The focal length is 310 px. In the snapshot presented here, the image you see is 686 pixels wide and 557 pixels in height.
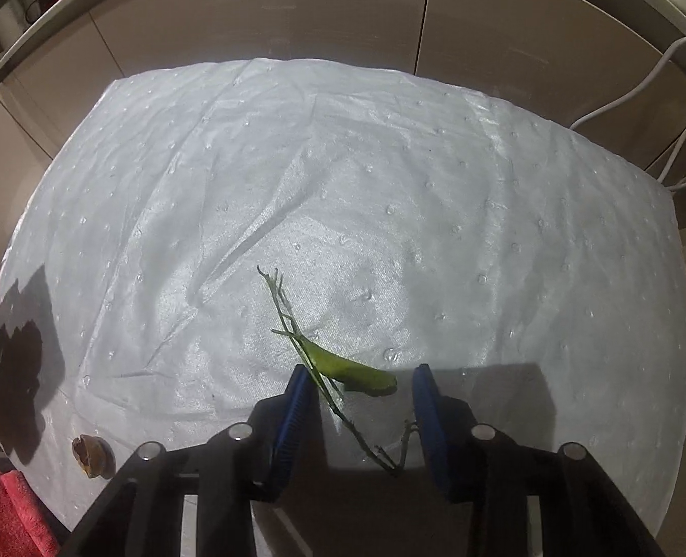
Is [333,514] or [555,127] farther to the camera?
[555,127]

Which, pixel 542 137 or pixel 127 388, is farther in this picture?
pixel 542 137

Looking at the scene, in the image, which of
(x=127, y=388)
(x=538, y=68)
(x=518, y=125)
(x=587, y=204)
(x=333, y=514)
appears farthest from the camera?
(x=538, y=68)

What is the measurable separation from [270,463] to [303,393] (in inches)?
1.50

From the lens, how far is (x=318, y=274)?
140 millimetres

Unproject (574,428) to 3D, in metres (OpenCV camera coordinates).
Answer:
(0.113, 0.072, 0.109)

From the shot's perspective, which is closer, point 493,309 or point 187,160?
point 493,309

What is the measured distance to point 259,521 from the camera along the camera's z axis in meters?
0.104

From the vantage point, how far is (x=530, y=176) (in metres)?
0.157

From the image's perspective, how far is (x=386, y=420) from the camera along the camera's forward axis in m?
0.118

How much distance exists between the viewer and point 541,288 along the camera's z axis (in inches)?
5.27

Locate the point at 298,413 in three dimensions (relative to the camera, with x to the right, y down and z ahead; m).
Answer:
(-0.015, 0.043, 0.094)

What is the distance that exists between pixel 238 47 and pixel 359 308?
1.128 feet

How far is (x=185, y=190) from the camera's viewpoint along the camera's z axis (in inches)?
6.37

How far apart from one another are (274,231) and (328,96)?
10.5 centimetres

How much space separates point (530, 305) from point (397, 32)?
0.266 meters

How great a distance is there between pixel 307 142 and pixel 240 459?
0.159 m

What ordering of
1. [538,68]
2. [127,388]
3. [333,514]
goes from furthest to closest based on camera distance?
1. [538,68]
2. [127,388]
3. [333,514]

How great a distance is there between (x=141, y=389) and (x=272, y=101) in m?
0.189

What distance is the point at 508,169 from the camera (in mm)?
159

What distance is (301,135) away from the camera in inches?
6.69

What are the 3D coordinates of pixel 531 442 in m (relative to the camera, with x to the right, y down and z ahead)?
(0.086, 0.074, 0.109)

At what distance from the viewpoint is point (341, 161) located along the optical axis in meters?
0.162
